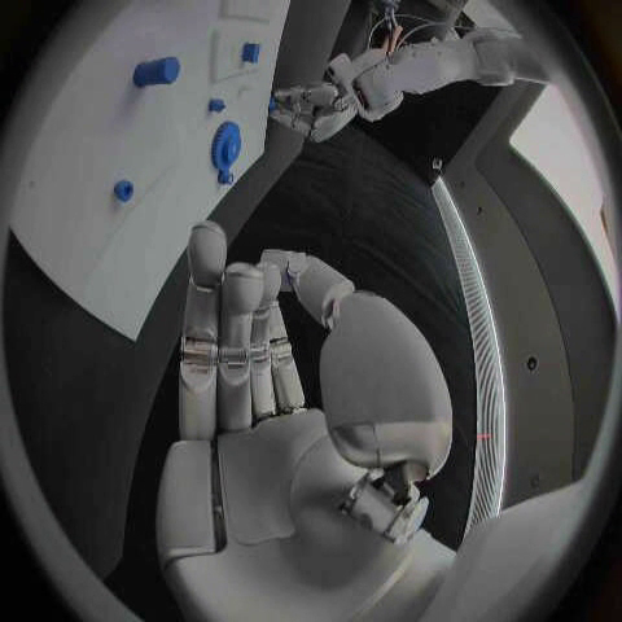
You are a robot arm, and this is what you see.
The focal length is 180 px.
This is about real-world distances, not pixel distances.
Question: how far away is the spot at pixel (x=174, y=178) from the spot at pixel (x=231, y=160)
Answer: 3.9in

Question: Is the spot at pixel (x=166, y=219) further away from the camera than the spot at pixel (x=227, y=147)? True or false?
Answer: False

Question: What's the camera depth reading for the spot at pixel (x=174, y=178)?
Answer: 5.5in

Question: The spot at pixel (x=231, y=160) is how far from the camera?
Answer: 8.2in

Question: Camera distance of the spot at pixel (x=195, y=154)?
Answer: 6.0in

